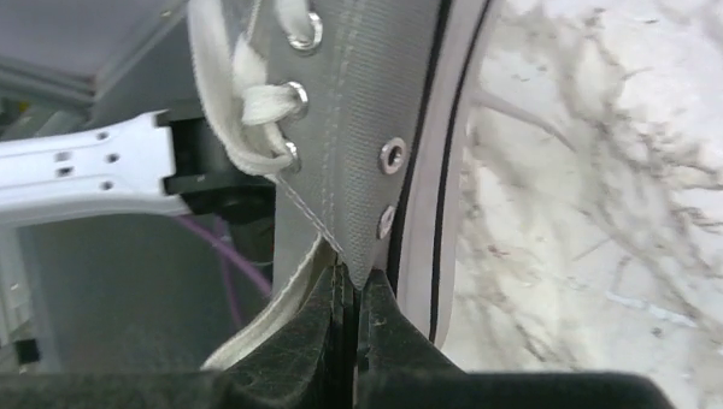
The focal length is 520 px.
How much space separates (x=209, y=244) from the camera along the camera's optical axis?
534 mm

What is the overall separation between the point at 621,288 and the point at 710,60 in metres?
0.156

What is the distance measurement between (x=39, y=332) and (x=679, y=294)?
2.377 ft

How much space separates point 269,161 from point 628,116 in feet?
0.986

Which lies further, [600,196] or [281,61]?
[600,196]

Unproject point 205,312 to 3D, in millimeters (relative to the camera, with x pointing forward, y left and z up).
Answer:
(529, 156, -108)

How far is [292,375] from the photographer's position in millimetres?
75

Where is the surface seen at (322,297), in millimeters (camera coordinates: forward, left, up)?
(115, 8, -20)

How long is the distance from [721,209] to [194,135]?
33.9 cm

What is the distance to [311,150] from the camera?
0.122m

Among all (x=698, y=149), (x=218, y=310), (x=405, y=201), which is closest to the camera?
(x=405, y=201)

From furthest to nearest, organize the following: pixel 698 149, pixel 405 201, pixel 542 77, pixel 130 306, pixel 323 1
pixel 130 306, pixel 542 77, pixel 698 149, pixel 405 201, pixel 323 1

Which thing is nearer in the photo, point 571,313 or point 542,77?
point 571,313

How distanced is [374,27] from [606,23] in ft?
1.035

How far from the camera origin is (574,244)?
357mm

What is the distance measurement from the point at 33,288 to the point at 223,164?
50.9 centimetres

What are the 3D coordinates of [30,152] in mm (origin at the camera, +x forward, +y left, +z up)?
(339, 211, 33)

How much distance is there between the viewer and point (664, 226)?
329 millimetres

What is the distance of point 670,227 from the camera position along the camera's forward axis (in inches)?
12.90

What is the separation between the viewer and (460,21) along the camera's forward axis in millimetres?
122

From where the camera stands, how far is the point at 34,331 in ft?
2.265

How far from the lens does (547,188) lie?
0.370 metres

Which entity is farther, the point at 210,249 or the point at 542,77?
the point at 210,249
